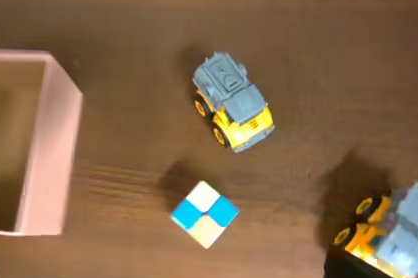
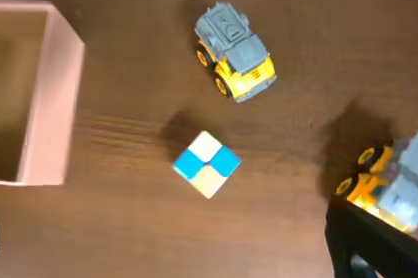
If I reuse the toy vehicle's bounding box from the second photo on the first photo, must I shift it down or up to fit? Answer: down
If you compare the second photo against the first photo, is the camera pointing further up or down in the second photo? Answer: down
